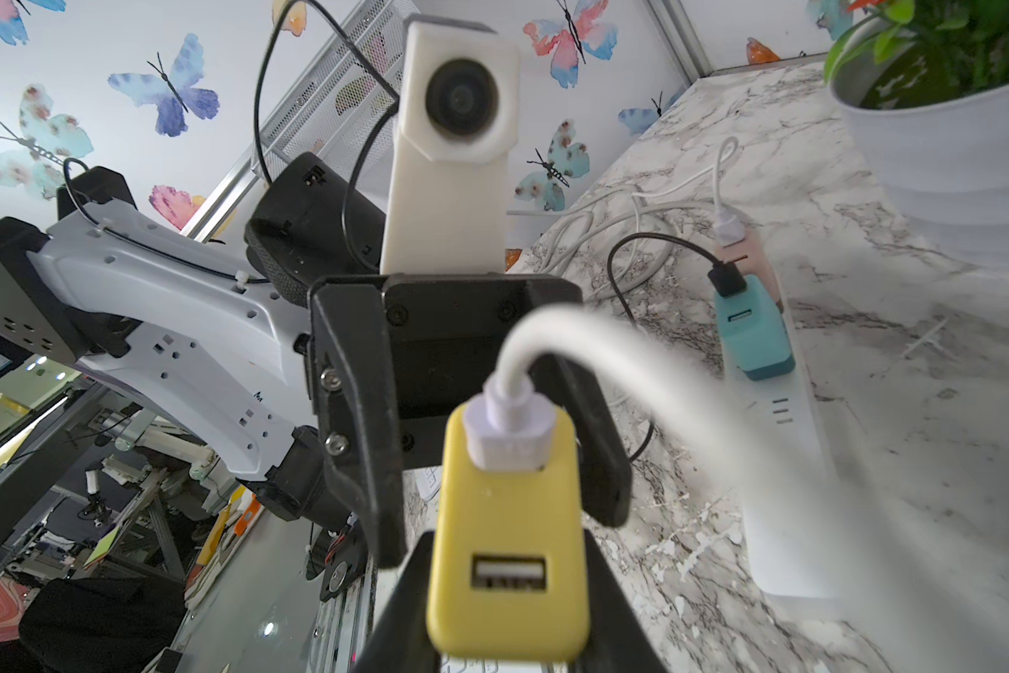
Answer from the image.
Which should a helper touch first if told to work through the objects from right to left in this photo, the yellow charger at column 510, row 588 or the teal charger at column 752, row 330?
The teal charger.
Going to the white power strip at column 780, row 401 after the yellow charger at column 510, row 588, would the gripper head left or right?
Right.
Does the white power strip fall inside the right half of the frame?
Yes.
